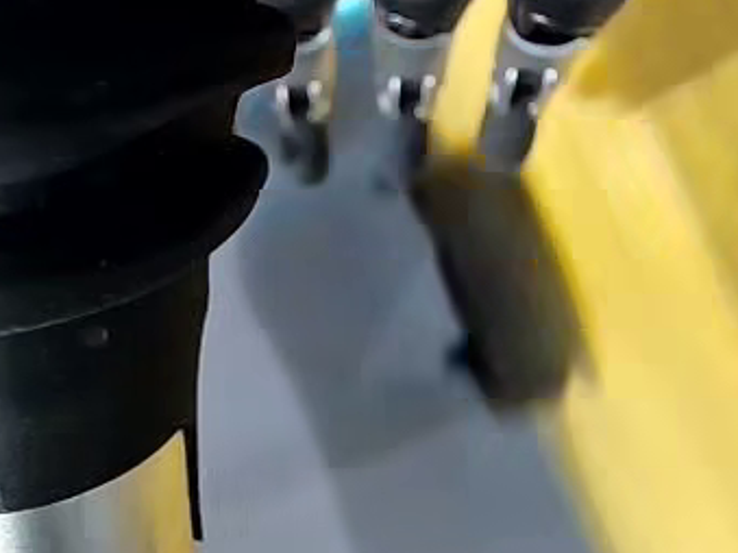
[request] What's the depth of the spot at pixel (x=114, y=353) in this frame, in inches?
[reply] 3 in
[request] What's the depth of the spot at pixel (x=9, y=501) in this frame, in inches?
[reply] 3 in
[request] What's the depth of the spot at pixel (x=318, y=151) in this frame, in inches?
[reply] 7 in
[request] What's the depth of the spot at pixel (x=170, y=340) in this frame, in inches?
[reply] 3 in
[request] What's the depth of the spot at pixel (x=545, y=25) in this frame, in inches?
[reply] 5 in
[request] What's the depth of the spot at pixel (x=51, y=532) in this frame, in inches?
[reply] 3 in
